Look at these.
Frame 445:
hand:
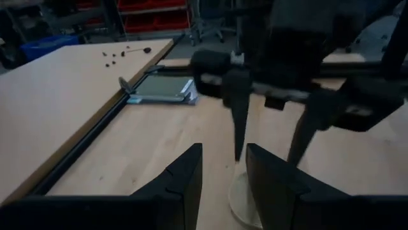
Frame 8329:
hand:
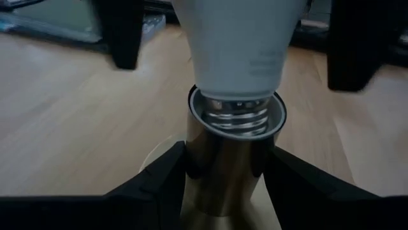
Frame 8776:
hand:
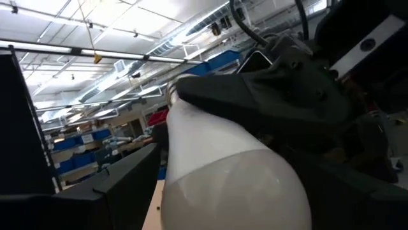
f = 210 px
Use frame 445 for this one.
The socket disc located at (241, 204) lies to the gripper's right.
